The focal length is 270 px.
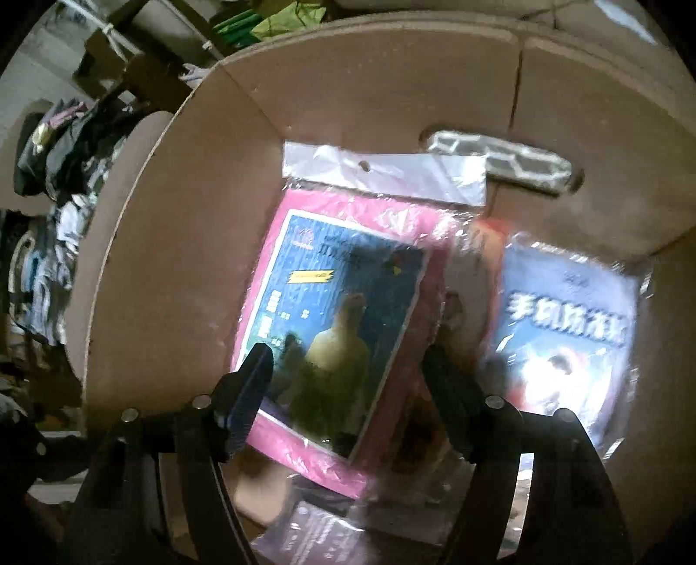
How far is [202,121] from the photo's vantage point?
88 mm

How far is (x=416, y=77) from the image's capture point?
85 mm

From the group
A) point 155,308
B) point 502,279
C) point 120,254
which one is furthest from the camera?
point 502,279

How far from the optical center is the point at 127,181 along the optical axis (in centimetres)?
39.3

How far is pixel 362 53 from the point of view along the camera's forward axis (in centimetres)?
7.9

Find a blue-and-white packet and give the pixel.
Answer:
[566, 330]

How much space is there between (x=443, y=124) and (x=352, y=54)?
0.178 ft

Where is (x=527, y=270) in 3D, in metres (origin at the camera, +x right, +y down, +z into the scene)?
(0.094, -0.006, 0.116)

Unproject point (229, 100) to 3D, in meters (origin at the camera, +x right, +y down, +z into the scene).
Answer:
(-0.055, -0.087, 0.096)

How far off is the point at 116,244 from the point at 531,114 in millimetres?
172

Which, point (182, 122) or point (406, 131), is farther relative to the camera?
point (406, 131)

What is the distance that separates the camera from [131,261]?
78mm

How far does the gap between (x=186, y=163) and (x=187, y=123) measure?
18 millimetres

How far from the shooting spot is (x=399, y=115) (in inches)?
4.35

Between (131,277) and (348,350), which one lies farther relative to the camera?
(348,350)

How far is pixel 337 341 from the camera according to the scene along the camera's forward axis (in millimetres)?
129

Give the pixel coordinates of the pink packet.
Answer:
(339, 313)

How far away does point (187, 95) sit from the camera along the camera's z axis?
42.9cm
